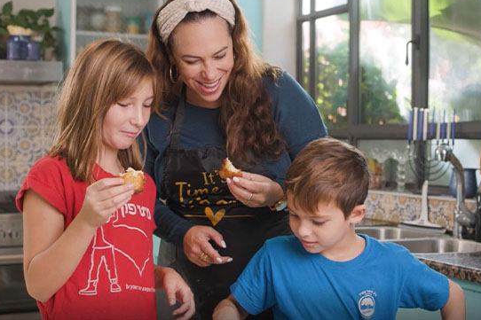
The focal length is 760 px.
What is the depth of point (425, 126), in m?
3.404
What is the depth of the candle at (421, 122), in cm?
341.2
